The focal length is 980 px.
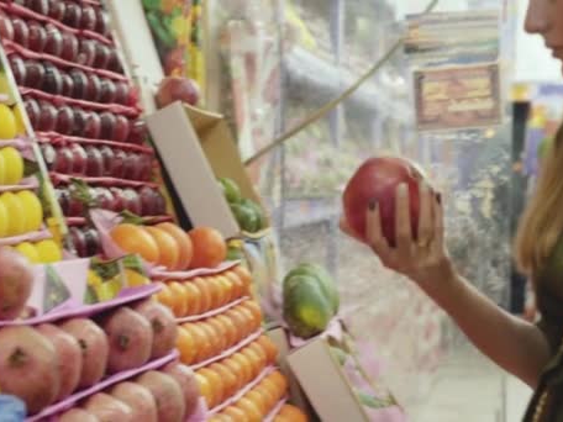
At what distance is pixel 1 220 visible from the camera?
2.01 m

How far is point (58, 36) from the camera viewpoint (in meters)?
2.60

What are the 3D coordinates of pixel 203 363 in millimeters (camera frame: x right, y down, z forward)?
(-198, 384, 2472)

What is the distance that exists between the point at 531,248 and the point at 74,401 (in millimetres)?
809

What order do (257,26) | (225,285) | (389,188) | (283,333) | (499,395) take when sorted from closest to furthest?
1. (389,188)
2. (225,285)
3. (283,333)
4. (257,26)
5. (499,395)

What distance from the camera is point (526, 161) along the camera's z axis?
29.4ft

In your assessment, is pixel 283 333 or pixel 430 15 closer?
pixel 283 333

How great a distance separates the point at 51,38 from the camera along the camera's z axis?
8.44ft

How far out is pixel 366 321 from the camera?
16.1ft

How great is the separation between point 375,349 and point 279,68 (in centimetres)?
155

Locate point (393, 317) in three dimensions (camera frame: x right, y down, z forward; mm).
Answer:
(612, 585, 5376)

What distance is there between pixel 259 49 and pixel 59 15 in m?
1.50

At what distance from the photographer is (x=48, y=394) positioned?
1.39m

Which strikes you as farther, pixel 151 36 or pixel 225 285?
pixel 151 36

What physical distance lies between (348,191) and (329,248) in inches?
108

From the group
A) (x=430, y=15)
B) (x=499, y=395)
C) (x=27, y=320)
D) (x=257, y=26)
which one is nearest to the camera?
(x=27, y=320)

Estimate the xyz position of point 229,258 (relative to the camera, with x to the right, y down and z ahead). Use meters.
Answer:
(-0.16, 0.14, 2.99)

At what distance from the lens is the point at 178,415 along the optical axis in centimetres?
179

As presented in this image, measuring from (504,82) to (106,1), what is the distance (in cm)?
259

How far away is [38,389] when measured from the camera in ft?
4.48

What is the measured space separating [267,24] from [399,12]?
201 cm

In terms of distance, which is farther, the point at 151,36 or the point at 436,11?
the point at 436,11

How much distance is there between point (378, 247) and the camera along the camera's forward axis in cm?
170
